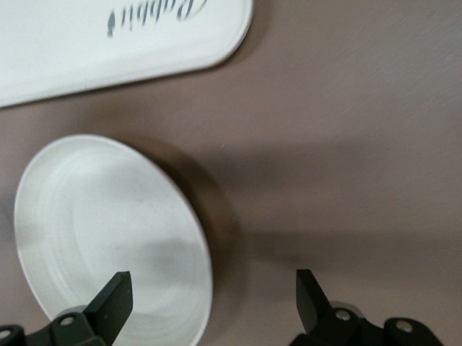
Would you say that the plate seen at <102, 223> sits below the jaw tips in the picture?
No.
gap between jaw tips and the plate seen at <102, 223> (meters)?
Approx. 0.136 m.
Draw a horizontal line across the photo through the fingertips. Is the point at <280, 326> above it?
No.
